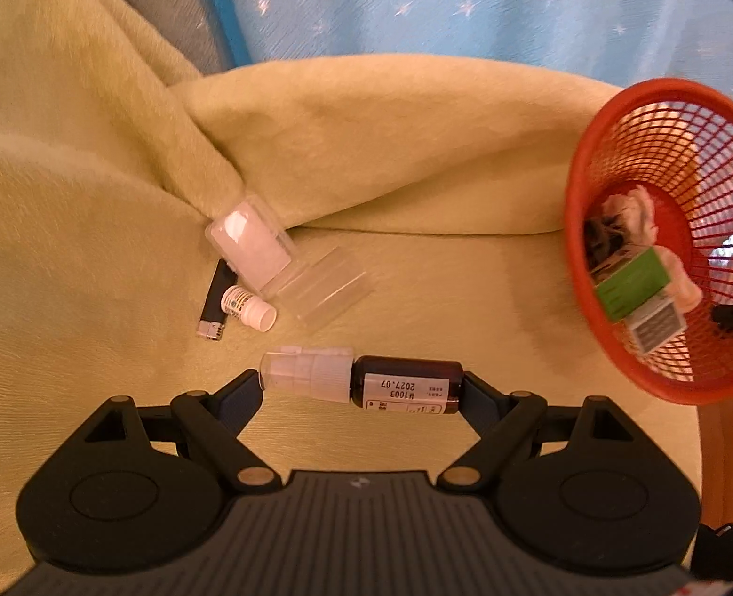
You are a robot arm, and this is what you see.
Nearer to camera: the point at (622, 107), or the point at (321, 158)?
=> The point at (622, 107) is in front.
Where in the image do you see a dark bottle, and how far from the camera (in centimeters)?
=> (406, 386), 13.2 centimetres
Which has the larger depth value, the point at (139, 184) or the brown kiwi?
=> I don't see any brown kiwi in this image.
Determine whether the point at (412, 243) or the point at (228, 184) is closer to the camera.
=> Pretty sure it's the point at (228, 184).
